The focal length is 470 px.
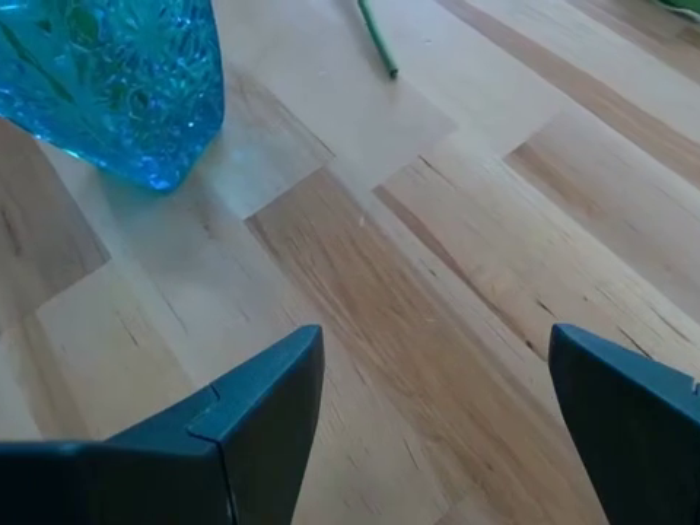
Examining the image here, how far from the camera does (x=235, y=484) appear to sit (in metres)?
0.064

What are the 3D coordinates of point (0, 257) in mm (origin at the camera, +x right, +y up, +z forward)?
(-128, 2, 187)

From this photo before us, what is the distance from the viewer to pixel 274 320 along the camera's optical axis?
0.532 ft

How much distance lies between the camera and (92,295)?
17.5cm

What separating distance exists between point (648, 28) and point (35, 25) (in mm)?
229

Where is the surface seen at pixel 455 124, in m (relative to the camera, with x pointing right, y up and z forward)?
(0.043, 0.056, 0.189)

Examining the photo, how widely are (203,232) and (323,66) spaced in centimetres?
9.2

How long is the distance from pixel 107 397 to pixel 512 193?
15.5 centimetres

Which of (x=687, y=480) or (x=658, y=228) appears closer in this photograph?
(x=687, y=480)

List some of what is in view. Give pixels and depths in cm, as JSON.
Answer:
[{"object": "blue vase", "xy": [83, 73], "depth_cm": 13.1}]

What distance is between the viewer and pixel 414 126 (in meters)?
0.191

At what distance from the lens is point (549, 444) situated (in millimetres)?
134

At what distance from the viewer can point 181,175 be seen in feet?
0.619

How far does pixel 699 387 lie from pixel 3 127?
26.1cm

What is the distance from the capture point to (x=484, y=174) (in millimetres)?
177

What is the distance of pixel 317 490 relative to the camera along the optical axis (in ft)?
0.452

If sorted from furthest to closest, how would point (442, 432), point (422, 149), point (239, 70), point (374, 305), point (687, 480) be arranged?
point (239, 70), point (422, 149), point (374, 305), point (442, 432), point (687, 480)

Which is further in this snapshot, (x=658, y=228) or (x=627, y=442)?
(x=658, y=228)
